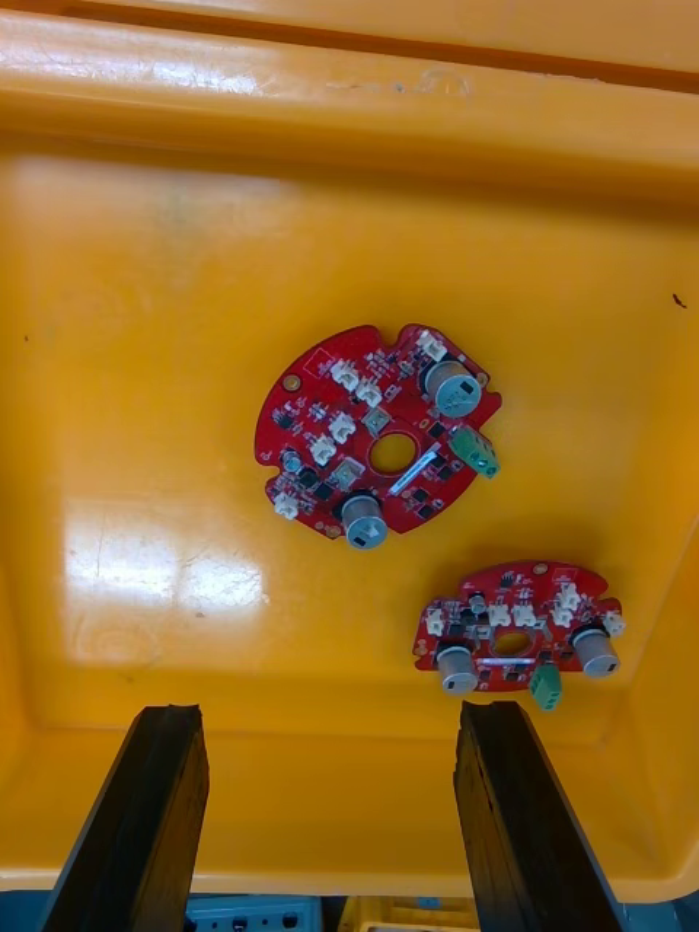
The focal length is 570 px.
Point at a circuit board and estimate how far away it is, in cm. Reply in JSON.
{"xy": [321, 425], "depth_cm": 21.0}
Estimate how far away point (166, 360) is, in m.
0.211
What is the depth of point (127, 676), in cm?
27.5
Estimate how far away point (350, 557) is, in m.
0.250
